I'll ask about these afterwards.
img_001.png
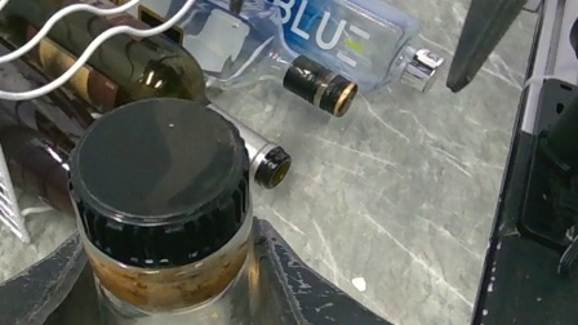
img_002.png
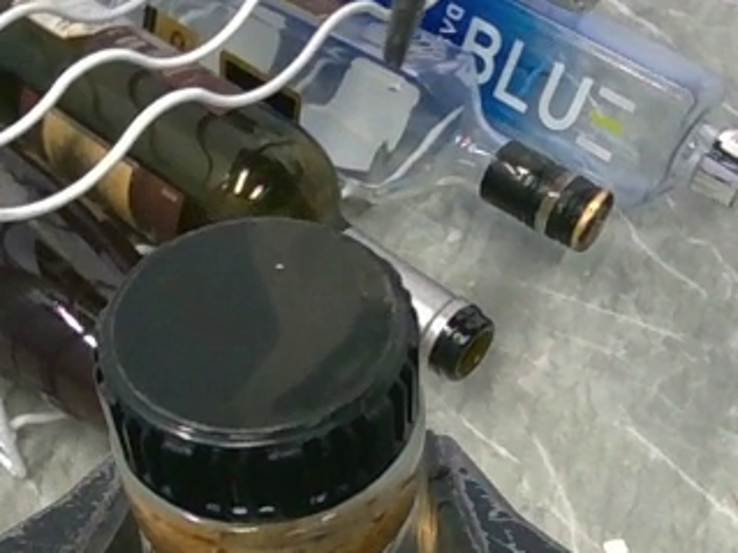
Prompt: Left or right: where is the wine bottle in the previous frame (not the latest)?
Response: left

